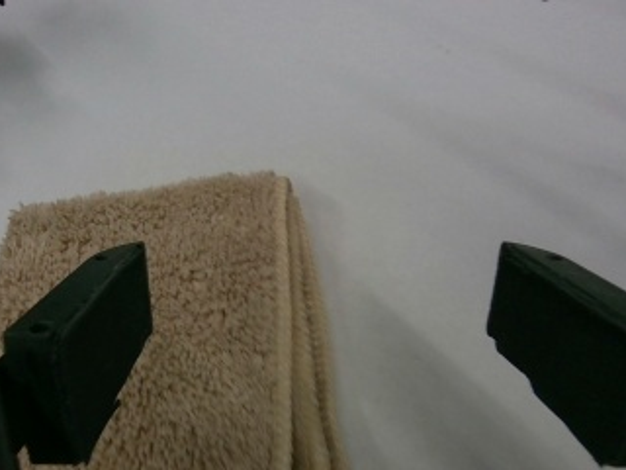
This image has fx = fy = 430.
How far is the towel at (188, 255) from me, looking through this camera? Approx. 15.5 centimeters
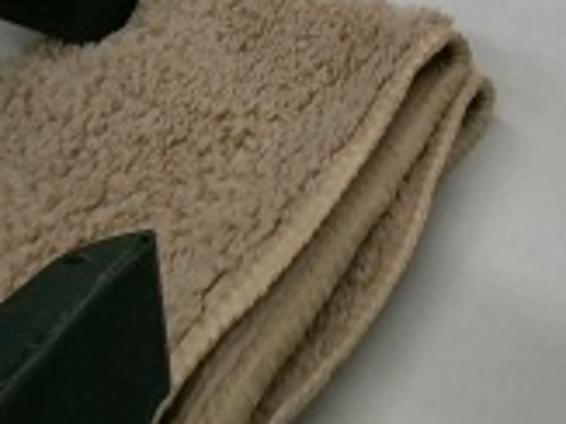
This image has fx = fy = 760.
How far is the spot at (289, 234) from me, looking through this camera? Approx. 14.2 centimeters
